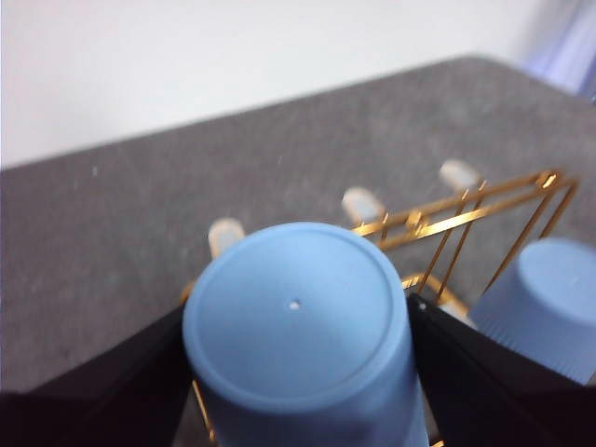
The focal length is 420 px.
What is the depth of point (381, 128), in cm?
60.5
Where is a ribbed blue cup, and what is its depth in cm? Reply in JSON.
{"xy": [296, 326], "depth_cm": 9.7}
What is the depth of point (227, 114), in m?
0.610
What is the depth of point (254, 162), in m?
0.531
